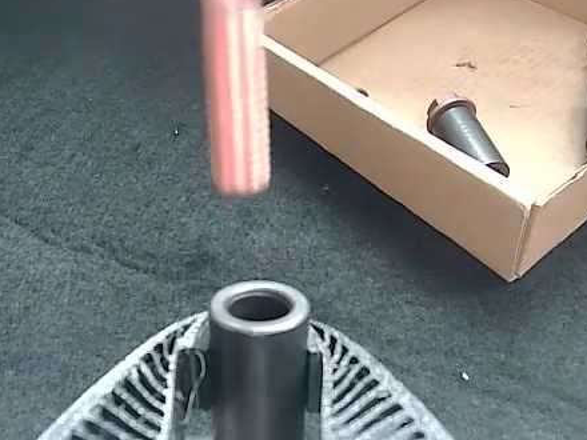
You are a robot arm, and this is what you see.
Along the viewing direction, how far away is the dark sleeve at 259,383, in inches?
approx. 4.6 in
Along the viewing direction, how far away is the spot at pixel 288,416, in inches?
approx. 4.8 in
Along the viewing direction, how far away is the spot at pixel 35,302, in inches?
approx. 9.3 in
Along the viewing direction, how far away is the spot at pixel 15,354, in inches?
approx. 8.7 in
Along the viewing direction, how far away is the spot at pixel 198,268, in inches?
approx. 9.4 in
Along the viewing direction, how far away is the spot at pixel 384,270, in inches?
approx. 8.9 in
